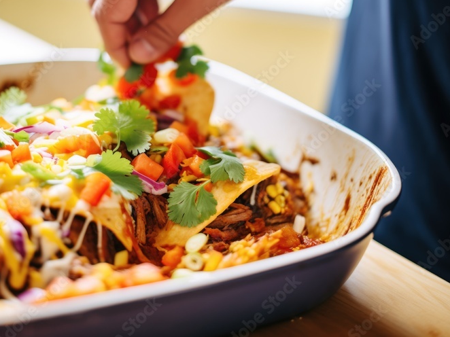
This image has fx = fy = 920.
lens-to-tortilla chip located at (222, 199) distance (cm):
49.0
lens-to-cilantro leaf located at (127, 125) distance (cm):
50.5
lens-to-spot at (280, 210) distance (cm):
52.4
